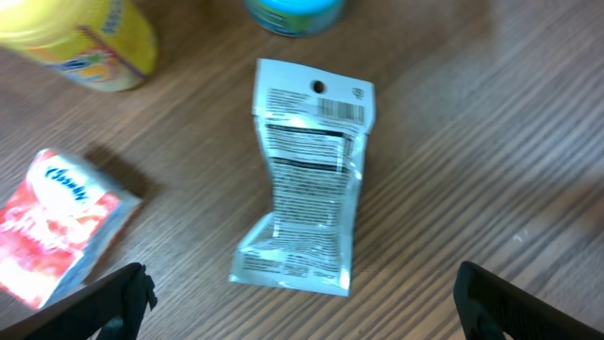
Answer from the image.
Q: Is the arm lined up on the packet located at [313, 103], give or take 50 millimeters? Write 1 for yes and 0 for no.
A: 1
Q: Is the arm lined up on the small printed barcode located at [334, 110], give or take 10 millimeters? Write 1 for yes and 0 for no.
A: 0
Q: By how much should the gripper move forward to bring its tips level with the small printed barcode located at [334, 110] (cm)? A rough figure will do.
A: 12 centimeters
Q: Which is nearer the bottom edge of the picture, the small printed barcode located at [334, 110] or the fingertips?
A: the fingertips
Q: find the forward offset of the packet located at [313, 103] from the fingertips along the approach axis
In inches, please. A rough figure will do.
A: 5 inches
